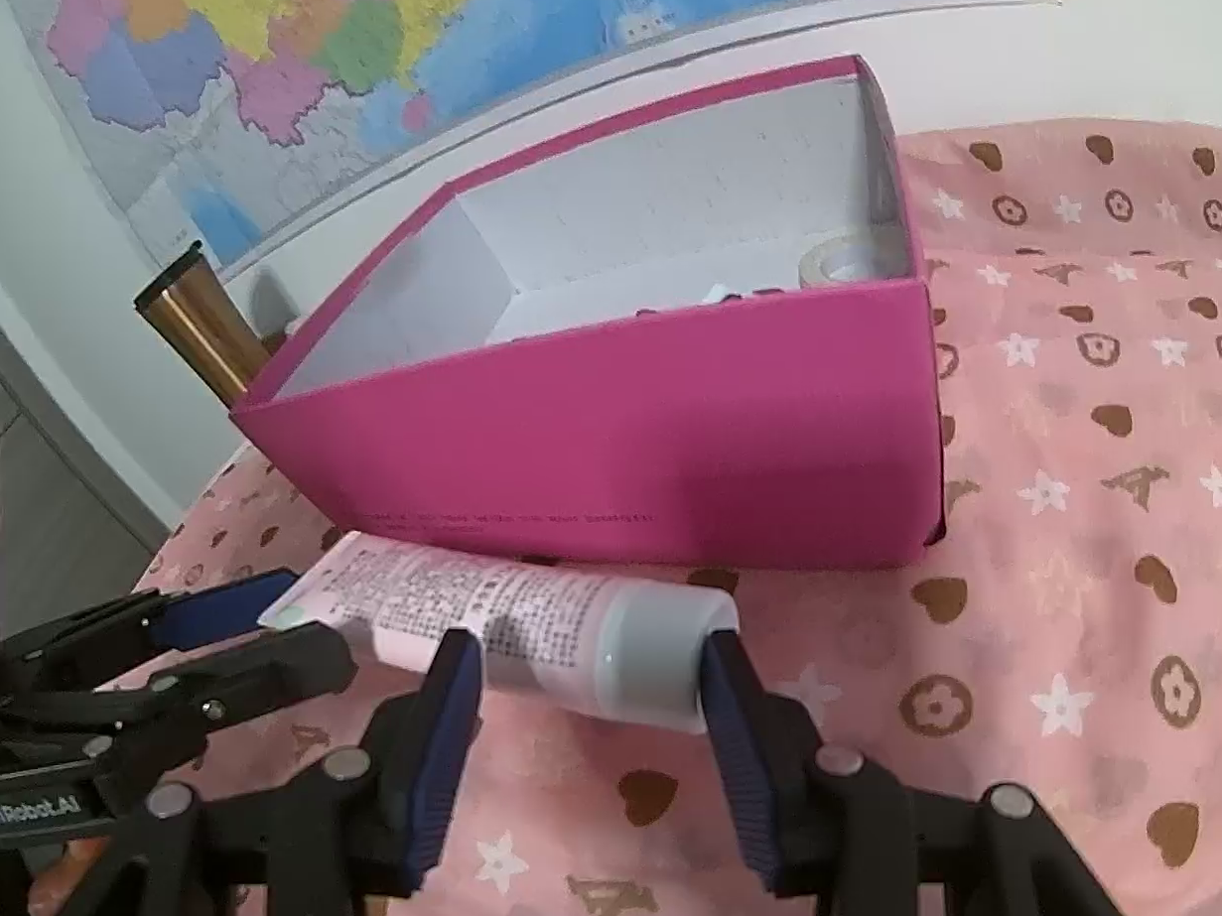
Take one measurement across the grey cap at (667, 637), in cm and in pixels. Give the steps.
True span: about 3.0 cm
Opposite edges: (653, 725), (676, 585)
Apparent span = sqrt((676 - 653)^2 + (725 - 585)^2) = 142 px
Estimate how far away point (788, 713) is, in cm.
8.9
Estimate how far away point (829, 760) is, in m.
0.075
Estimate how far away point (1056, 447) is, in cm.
17.3
